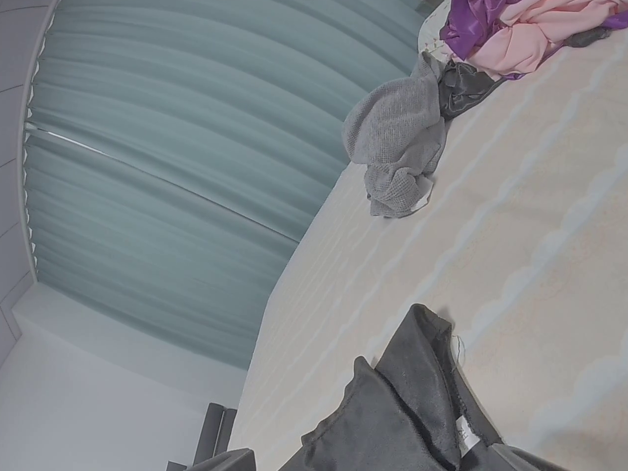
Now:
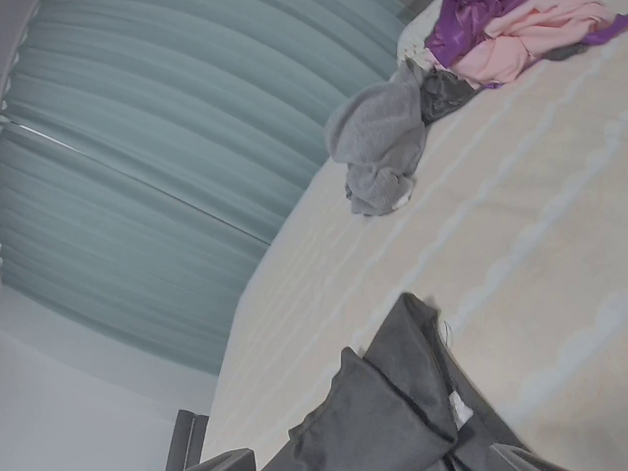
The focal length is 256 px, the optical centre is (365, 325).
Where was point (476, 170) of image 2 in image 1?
[496, 169]
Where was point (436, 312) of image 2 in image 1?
[449, 326]
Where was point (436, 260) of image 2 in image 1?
[452, 268]
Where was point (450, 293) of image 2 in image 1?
[465, 305]
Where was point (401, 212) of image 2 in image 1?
[420, 215]
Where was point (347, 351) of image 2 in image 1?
[360, 360]
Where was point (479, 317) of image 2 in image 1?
[493, 334]
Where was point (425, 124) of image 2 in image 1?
[445, 120]
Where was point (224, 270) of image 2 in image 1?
[254, 269]
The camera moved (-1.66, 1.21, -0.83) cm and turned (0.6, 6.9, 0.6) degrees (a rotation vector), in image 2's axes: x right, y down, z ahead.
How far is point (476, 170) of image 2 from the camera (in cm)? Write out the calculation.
Match in image 1: (496, 169)
Lens distortion: too large to triangulate
Estimated depth ≈ 21.9 cm
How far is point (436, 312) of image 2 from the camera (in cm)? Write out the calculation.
Match in image 1: (449, 326)
Lens distortion: small
Corrected for the turn = (449, 326) rotated by (-0.6, -6.9, -0.6) degrees = (416, 328)
Parallax in x = 416 - 436 = -20 px
Pixels from centre = 416 - 365 = 51 px
Depth = (focal length × move right - pixels from centre × move ahead) / parallax = (256 × (-1.66) - 51 × (-0.83)) / (-20) = (-424.96 - (-42.33)) / (-20) = -382.63 / (-20) = 19.1 cm
